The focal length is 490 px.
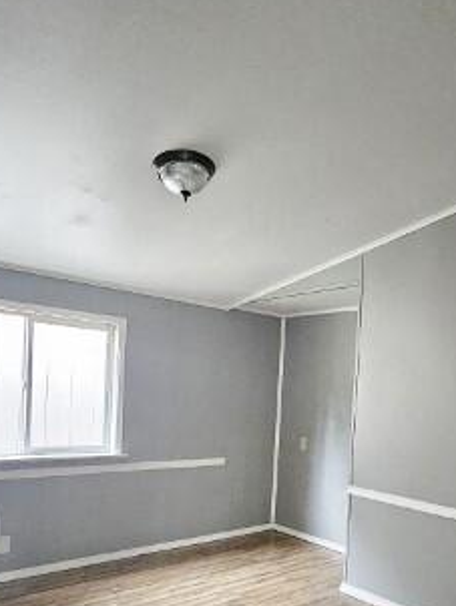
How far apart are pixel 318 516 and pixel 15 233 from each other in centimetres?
363

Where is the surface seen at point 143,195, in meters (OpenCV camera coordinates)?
(-0.42, -0.52, 2.99)

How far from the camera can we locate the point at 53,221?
329cm

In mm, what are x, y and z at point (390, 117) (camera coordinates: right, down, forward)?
(742, -777, 2369)

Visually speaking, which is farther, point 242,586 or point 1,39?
point 242,586

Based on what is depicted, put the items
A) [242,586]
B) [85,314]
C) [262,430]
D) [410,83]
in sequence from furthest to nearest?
1. [262,430]
2. [85,314]
3. [242,586]
4. [410,83]

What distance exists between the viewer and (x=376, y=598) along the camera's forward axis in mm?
3042

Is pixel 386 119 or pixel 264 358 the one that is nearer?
pixel 386 119

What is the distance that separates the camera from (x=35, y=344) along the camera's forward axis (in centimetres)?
411

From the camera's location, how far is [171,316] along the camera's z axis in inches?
189

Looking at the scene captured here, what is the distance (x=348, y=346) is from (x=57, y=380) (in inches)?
105

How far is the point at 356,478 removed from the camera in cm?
340

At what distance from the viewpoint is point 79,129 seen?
7.96 ft

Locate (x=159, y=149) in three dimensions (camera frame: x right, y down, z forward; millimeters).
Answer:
(-279, -641, 2548)

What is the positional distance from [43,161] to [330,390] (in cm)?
331

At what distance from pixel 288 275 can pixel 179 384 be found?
1478 millimetres

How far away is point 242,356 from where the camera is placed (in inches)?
205

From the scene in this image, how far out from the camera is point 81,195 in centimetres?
299

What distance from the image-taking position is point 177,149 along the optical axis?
2.54 m

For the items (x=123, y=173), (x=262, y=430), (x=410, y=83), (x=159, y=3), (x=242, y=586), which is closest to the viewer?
(x=159, y=3)

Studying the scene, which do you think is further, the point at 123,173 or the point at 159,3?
the point at 123,173

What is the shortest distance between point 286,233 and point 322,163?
2.63 ft

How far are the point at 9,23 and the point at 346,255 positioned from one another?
8.26ft
